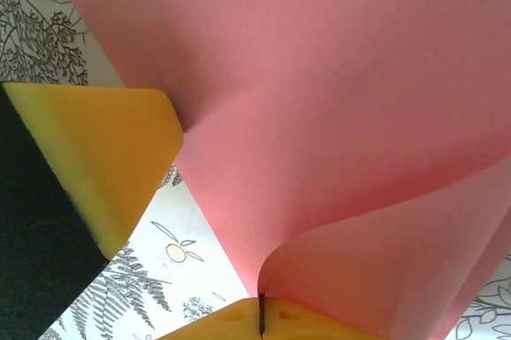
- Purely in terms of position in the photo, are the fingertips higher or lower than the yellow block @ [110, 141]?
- lower
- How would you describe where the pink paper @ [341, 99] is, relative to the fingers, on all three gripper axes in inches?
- right by 1 in, up by 2 in, forward by 0 in
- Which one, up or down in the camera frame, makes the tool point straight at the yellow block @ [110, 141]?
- up
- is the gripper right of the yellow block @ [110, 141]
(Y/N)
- Y
